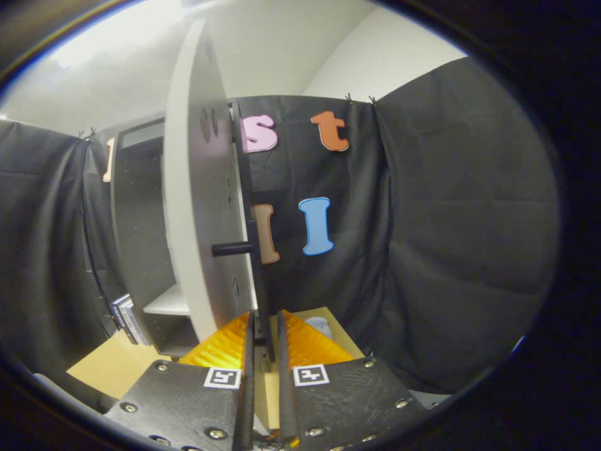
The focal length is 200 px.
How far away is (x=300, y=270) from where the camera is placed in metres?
1.008

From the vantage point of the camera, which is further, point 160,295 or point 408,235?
point 408,235

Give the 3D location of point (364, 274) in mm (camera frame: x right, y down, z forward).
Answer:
(367, 307, 1097)

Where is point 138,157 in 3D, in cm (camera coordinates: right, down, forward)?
(-53.1, -27.8, 49.8)

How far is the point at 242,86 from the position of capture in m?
1.891

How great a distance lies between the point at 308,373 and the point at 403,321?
4.096ft

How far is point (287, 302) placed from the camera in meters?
1.011

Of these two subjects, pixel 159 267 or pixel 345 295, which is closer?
pixel 159 267

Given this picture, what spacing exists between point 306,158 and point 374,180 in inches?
15.37

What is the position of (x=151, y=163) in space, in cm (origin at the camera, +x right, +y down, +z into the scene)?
(-54.4, -27.8, 58.7)

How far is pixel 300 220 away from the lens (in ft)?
3.213

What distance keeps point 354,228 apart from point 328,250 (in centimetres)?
18.8

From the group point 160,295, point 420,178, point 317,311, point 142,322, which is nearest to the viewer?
point 142,322

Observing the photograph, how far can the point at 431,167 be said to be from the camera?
0.801m

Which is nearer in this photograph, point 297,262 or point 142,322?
point 142,322

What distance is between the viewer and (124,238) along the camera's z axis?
1.356 feet

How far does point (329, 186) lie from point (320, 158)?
6.63 inches

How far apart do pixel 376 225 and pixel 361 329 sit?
77.9 centimetres

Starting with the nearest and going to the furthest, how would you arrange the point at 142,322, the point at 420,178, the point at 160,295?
the point at 142,322, the point at 160,295, the point at 420,178

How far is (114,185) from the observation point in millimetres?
379

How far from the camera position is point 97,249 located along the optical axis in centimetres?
70.2

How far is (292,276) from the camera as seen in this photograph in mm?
1000

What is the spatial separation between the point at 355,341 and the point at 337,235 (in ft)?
2.858
